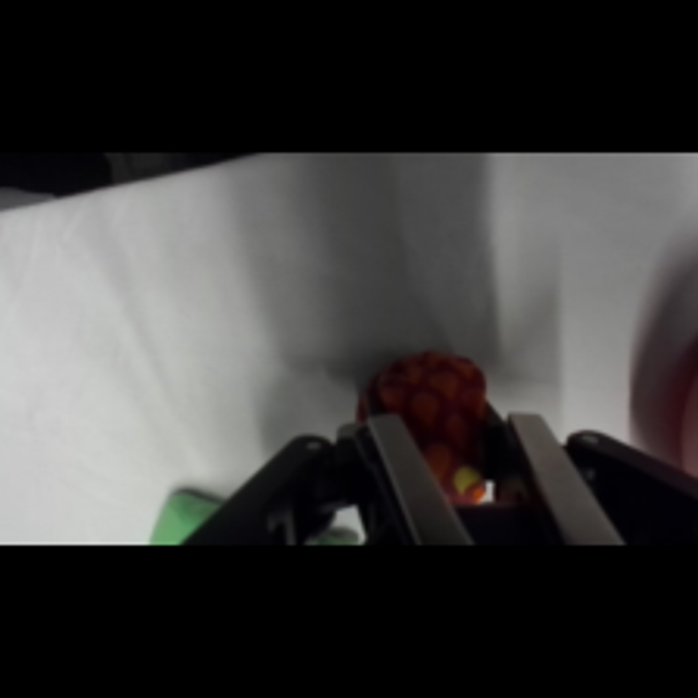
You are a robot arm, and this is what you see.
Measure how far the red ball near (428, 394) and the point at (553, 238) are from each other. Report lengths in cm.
About 8.8 centimetres, straight-line.
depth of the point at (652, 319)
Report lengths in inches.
It's 6.6 inches away.
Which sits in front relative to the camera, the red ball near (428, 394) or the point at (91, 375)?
That's the red ball near (428, 394).
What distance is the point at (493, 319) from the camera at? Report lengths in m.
The point at (493, 319) sits about 0.165 metres away.
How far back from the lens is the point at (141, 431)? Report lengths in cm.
Looks like 17.3 centimetres.
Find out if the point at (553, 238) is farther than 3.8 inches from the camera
Yes.
